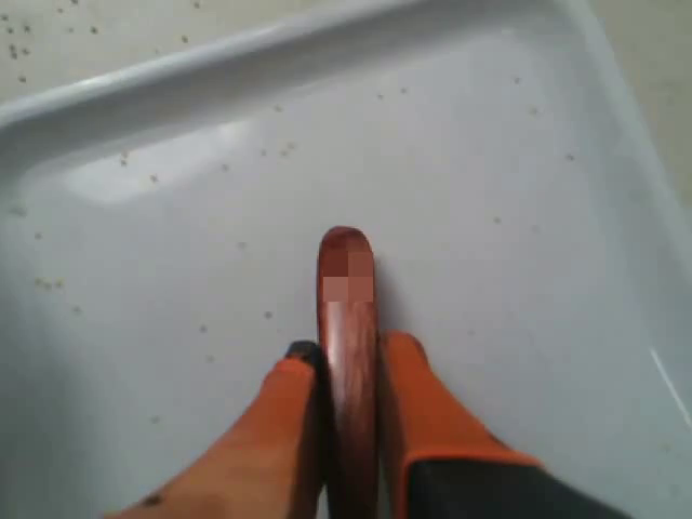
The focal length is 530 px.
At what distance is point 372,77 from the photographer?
0.159 m

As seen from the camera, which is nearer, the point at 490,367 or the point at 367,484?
the point at 367,484

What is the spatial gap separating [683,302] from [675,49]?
7.8 cm

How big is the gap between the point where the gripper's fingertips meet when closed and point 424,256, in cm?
4.7

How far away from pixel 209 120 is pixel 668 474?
16.1 centimetres

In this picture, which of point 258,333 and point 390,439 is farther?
point 258,333

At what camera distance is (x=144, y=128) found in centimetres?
15.4

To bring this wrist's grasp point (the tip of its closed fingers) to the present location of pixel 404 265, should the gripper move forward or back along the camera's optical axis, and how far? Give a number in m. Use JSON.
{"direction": "forward", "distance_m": 0.031}

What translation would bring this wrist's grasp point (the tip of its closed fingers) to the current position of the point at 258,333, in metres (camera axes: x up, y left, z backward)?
(0.007, 0.025, -0.027)

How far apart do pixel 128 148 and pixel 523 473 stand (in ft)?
0.433

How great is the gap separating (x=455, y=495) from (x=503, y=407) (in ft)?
0.297

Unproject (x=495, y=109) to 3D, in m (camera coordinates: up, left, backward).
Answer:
(0.038, -0.045, -0.158)

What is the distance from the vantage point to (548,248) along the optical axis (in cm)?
15.3

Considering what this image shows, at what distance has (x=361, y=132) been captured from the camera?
0.513ft

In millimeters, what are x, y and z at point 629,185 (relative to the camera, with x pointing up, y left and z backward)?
(14, -80, -152)

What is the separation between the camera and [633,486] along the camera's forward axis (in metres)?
0.145

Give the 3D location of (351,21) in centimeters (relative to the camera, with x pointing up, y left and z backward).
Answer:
(6.3, -0.2, -15.6)

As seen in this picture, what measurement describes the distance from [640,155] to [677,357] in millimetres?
57

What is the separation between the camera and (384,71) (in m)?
0.159

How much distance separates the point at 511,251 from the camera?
15.3 cm

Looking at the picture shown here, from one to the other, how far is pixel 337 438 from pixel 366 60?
108mm

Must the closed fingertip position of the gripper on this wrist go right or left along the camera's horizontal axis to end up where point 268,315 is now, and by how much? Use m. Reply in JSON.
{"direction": "left", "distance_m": 0.023}

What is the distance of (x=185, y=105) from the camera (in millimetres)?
155

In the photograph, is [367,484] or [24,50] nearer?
[367,484]

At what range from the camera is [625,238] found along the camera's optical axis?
152mm
